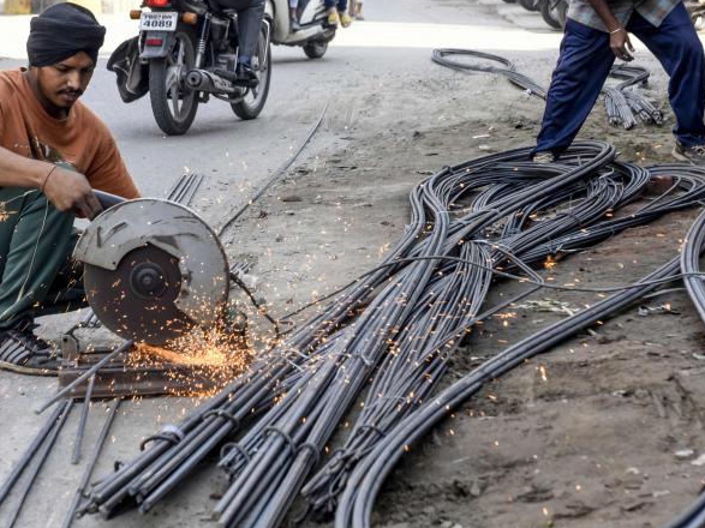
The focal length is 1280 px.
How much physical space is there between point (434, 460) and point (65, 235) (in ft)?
5.84

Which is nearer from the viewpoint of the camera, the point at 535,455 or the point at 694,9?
the point at 535,455

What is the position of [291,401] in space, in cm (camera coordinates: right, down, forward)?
(-18, 41, 383)

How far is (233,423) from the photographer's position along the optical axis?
3.71m

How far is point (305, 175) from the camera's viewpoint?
819 centimetres

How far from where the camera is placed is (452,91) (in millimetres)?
11997

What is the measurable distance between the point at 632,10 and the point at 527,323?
3.10 m

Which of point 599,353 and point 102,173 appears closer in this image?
point 599,353

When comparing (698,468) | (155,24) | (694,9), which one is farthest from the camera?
(694,9)

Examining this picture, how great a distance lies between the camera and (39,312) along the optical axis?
4.81 meters

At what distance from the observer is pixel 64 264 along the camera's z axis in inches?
187

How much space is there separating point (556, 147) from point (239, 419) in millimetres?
4223

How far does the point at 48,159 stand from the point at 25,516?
169 centimetres

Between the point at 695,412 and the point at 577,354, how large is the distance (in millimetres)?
698

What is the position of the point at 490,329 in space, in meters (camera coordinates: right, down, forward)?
(0.51, 0.24, 4.70)

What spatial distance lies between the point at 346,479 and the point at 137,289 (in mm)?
1277

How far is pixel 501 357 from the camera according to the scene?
4.13m

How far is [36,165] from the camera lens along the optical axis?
4243 mm

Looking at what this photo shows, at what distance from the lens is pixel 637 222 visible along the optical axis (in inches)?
240

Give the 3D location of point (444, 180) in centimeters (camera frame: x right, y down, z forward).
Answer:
(51, -46, 707)

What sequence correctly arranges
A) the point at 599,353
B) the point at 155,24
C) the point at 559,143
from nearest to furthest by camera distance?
1. the point at 599,353
2. the point at 559,143
3. the point at 155,24

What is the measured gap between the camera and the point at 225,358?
4361 mm

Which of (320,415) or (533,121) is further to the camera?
(533,121)
